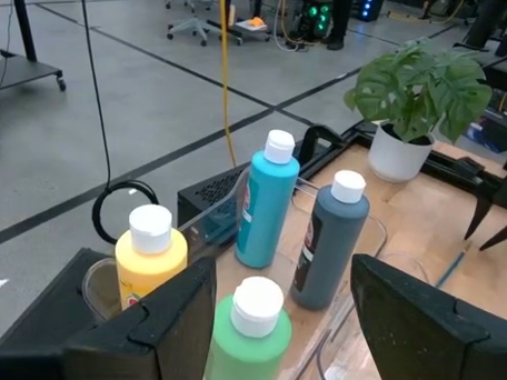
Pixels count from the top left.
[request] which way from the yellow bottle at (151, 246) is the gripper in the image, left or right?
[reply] Right
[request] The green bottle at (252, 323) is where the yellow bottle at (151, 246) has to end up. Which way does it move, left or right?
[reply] Right
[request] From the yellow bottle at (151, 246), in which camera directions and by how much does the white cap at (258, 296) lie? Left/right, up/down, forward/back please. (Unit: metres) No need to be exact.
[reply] Right 0.07 meters; down 0.02 meters; back 0.04 meters
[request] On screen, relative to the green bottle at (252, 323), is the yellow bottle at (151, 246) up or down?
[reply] Up
